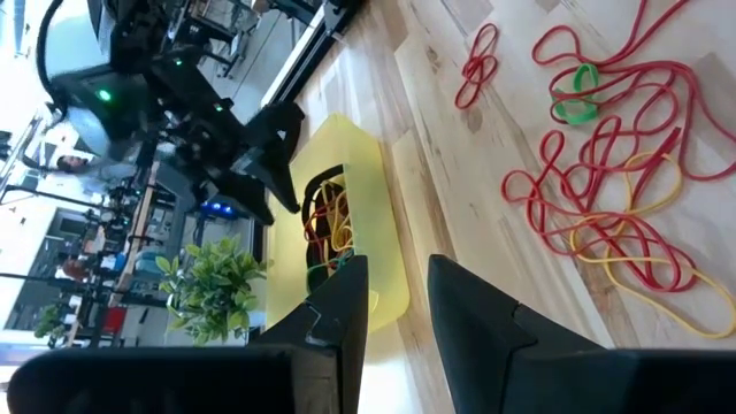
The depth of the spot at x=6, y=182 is 3455 millimeters.
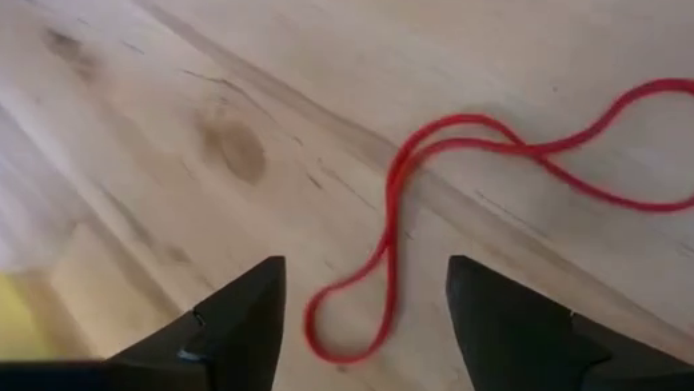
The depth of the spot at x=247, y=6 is 167 millimeters.
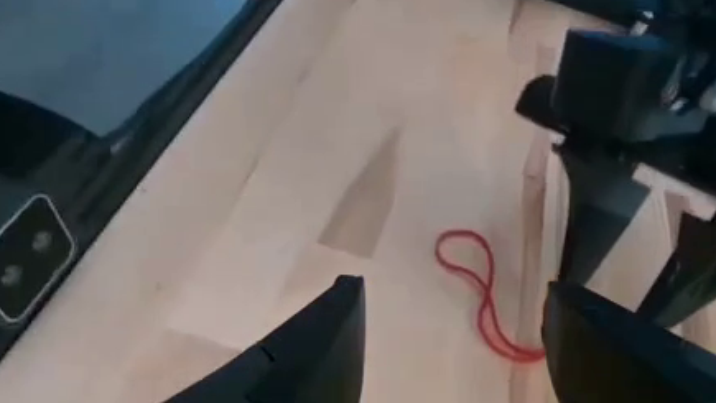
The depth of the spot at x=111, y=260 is 269 millimeters.
